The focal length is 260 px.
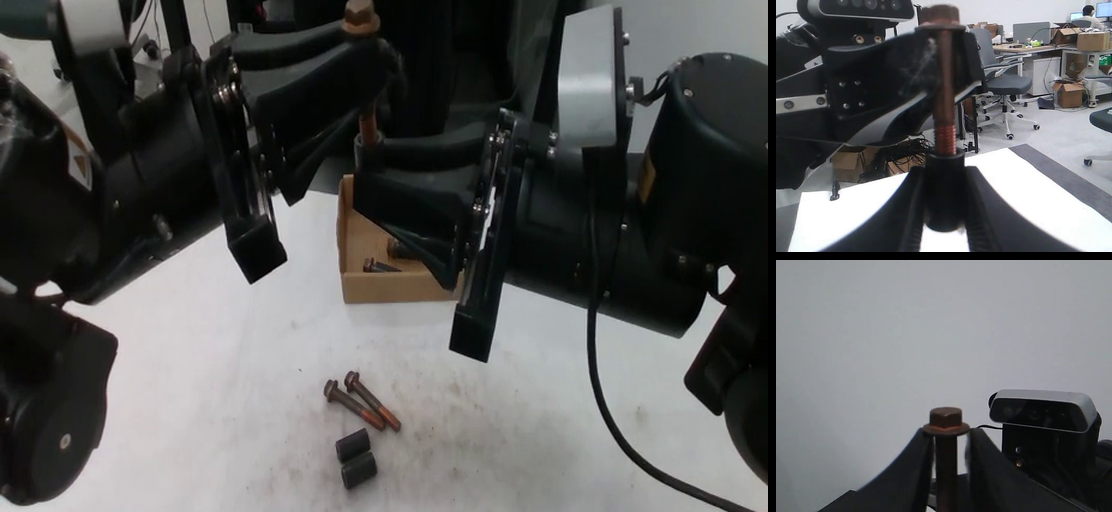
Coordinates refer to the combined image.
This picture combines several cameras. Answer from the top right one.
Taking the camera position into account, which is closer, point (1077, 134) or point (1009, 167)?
point (1009, 167)

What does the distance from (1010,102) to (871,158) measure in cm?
194.3

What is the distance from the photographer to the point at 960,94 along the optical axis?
11.2 cm

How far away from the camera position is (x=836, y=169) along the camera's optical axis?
2.103 meters

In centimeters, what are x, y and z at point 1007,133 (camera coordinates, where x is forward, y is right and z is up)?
(260.2, 63.7, -19.1)

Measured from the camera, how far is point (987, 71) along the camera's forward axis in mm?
2558

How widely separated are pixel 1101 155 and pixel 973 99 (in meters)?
1.127

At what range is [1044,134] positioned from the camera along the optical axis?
259.2 centimetres

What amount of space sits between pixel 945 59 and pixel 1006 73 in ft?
10.712

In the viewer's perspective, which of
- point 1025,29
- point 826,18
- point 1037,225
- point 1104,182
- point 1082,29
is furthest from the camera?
point 1025,29

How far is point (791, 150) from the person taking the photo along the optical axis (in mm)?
162

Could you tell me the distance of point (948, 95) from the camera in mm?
103

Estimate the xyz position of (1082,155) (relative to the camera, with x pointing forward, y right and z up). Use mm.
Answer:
(2148, 1140, -333)

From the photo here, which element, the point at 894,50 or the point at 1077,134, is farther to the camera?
the point at 1077,134

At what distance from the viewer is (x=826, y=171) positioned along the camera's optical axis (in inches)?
93.02

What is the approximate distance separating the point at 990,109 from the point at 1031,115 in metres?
0.498

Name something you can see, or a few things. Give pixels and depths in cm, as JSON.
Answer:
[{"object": "dark sleeve", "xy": [944, 188], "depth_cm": 10.5}, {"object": "bolt", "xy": [945, 105], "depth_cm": 10.4}]

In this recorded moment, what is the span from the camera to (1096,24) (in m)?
3.669
